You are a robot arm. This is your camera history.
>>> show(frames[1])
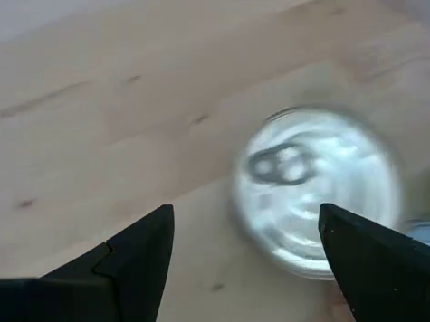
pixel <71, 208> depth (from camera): 6.6 inches
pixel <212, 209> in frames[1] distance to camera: 6.9 inches
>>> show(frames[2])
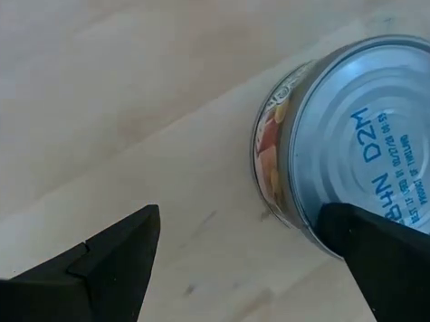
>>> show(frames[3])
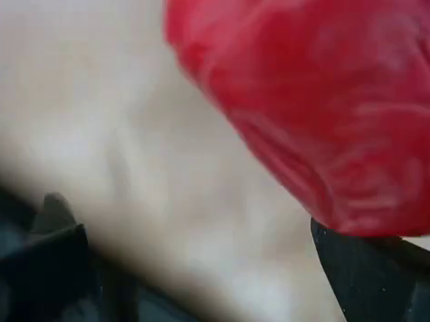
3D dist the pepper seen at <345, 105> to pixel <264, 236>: 4.1 inches
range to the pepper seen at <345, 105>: 4.0 inches
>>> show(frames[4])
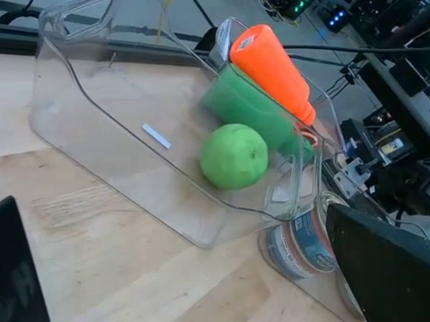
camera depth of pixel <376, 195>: 20.9 inches
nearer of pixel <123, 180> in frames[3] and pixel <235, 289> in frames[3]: pixel <123, 180> in frames[3]
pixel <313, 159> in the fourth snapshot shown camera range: 15.4 inches
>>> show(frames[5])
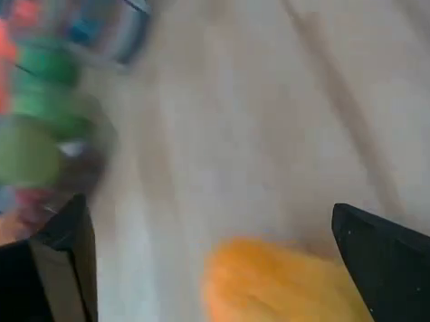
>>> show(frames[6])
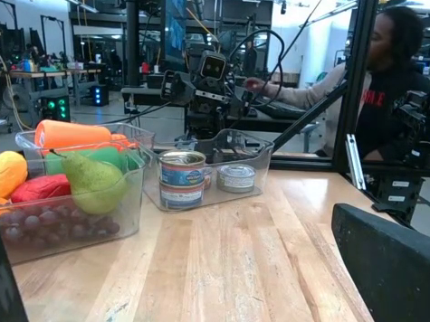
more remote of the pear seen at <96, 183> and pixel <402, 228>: the pear seen at <96, 183>
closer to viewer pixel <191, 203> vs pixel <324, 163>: pixel <191, 203>
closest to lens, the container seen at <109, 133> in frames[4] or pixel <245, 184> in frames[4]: the container seen at <109, 133> in frames[4]
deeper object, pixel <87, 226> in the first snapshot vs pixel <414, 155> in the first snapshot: pixel <414, 155> in the first snapshot
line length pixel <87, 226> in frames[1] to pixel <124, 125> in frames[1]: 2.5 inches
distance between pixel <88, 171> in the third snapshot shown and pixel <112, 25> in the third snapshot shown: 3.2 inches
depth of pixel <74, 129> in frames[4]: 10.1 inches
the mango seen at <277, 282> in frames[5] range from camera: 5.5 inches
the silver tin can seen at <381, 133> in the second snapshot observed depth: 4.4 inches
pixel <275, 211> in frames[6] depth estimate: 21.3 inches
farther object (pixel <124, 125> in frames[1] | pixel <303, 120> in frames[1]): pixel <124, 125> in frames[1]
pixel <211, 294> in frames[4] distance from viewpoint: 11.4 inches
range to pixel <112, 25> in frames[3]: 4.6 inches
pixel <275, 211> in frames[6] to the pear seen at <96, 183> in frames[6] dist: 12.4 inches
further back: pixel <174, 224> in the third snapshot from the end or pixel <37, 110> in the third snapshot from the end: pixel <174, 224> in the third snapshot from the end
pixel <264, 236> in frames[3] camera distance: 7.1 inches
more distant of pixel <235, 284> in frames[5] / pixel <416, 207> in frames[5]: pixel <235, 284> in frames[5]
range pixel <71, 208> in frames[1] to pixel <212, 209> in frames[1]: 3.2 inches
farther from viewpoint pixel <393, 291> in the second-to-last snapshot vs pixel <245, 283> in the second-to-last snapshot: pixel <245, 283> in the second-to-last snapshot
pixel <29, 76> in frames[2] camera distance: 3.8 inches
